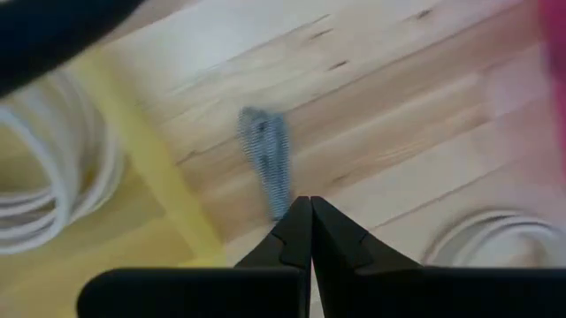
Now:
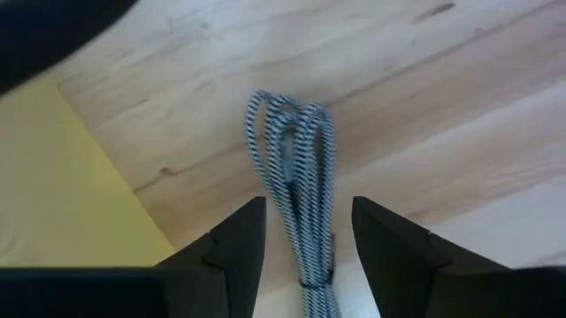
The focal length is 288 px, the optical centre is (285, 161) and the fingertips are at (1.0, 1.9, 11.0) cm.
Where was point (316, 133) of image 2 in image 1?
[277, 130]
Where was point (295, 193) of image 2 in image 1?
[267, 163]
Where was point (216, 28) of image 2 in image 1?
[225, 74]
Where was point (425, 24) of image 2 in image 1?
[332, 71]
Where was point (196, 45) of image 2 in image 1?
[214, 82]
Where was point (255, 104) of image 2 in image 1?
[243, 113]
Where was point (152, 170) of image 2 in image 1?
[187, 151]
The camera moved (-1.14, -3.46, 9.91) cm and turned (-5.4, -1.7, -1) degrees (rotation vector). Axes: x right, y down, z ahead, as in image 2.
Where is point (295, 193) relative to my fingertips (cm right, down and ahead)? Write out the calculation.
Match in image 1: (267, 163)
Lens distortion: small
Corrected for the turn = (267, 163) rotated by (5.4, 1.7, 1) degrees = (276, 136)
Disparity in y = 136 - 193 = -57 px
Pixels from centre = 136 - 161 = -25 px
Depth = (focal length * move down - pixels from centre * move ahead) / disparity = (288 * (-3.46) - (-25) * 9.91) / (-57) = (-996.48 - (-247.75)) / (-57) = -748.73 / (-57) = 13.1 cm
Right of the camera = (x - centre x) * depth / focal length = (295 - 285) * 13.1 / 288 = 0.5 cm
Down from the camera = (y - centre y) * depth / focal length = (193 - 161) * 13.1 / 288 = 1.5 cm
From the fingertips = (right, down, depth) - fingertips = (0.5, 1.5, 13.1) - (1.0, 1.9, 11.0) = (-0.5, -0.4, 2.1) cm
If I closed now, would that point be between the fingertips? no
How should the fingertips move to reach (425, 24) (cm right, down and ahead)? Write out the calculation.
Match in image 1: (332, 71)
Lens distortion: small
Corrected for the turn = (332, 71) rotated by (5.4, 1.7, 1) degrees = (345, 41)
Disparity in x = 345 - 425 = -80 px
Pixels from centre = 345 - 285 = 60 px
Depth = (focal length * move right - pixels from centre * move ahead) / disparity = (288 * (-1.14) - 60 * 9.91) / (-80) = (-328.32 - 594.6) / (-80) = -922.92 / (-80) = 11.5 cm
Right of the camera ~ 5.7 cm
Down from the camera ~ -5.6 cm
From the fingertips = (right, down, depth) - fingertips = (5.7, -5.6, 11.5) - (1.0, 1.9, 11.0) = (4.7, -7.5, 0.5) cm
If I closed now, would that point be between the fingertips? no
